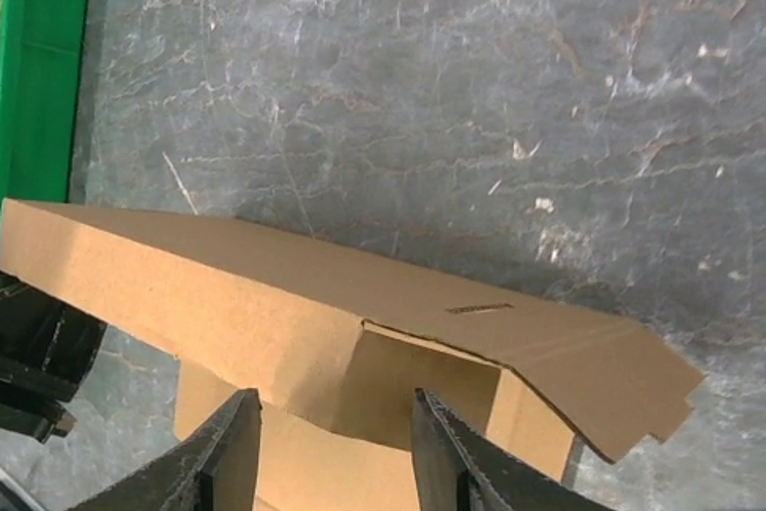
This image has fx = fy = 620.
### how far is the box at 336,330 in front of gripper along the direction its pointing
~0.016 m

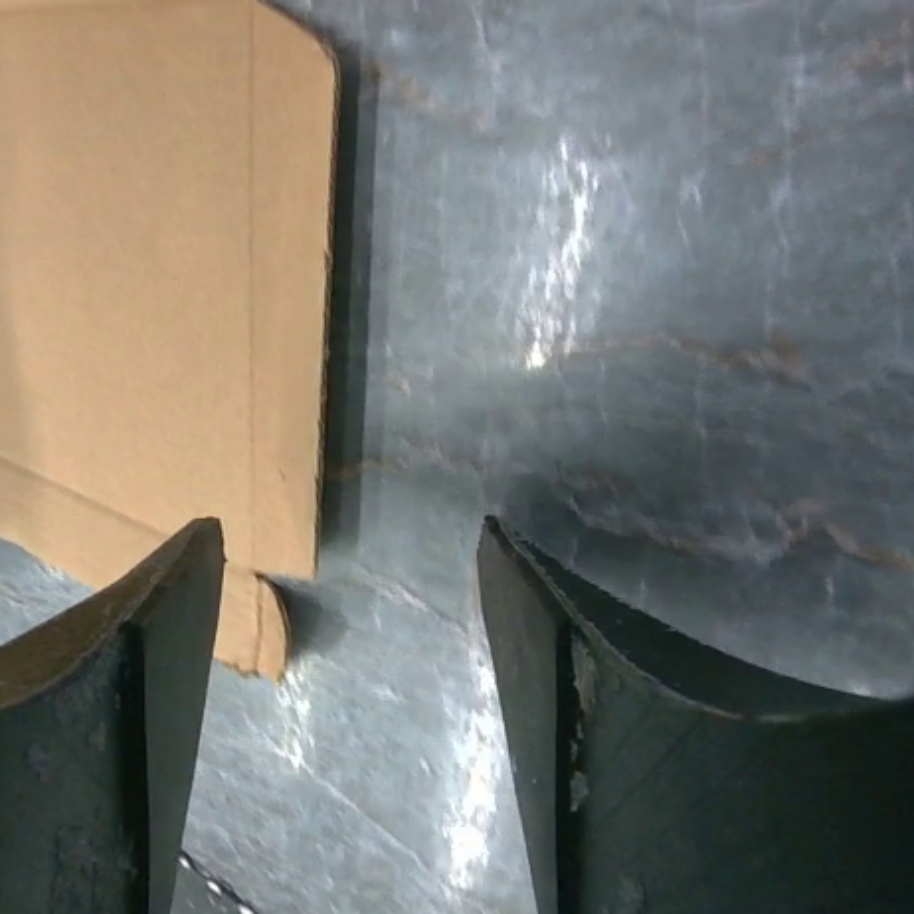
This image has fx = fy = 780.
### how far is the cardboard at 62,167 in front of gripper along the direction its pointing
~0.098 m

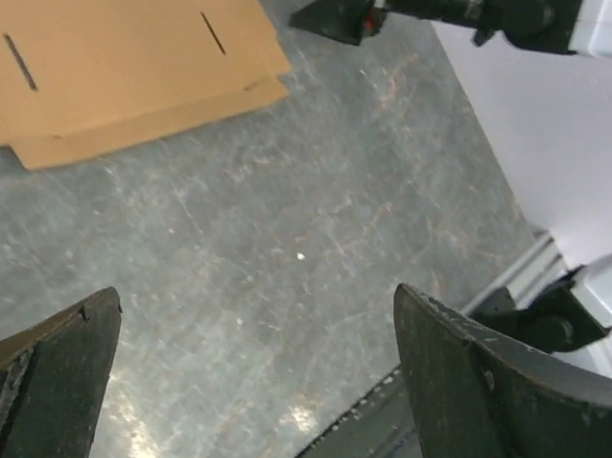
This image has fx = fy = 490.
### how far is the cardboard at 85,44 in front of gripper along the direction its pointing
~0.307 m

